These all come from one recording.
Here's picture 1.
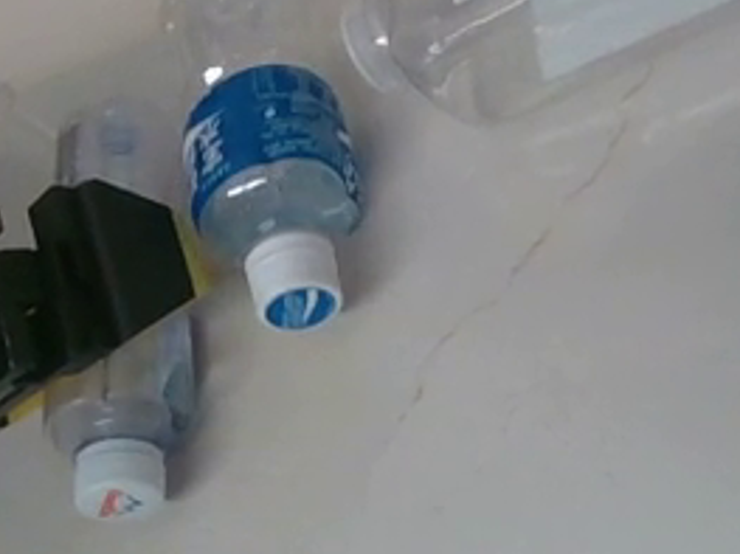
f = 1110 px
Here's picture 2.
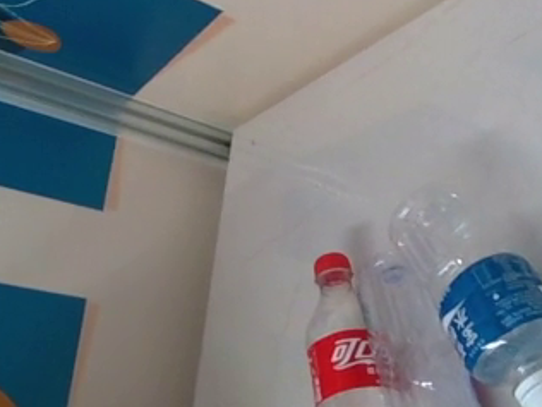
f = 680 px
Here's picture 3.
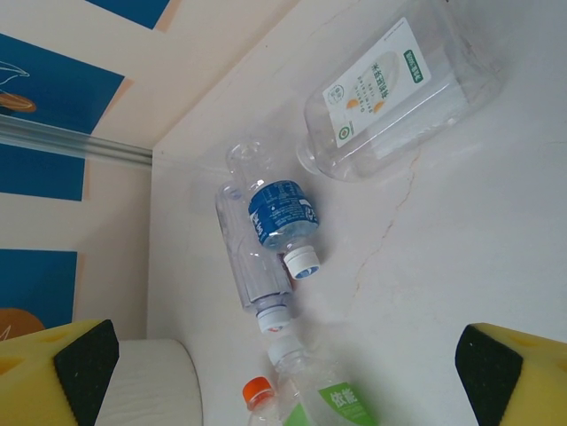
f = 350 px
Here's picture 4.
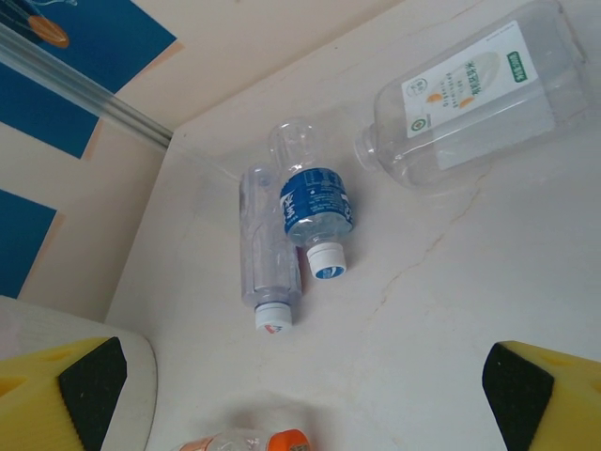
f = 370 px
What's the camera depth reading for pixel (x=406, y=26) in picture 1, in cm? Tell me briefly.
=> Looks like 36.2 cm.
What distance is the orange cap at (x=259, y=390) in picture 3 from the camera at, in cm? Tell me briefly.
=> 35.6 cm, roughly.
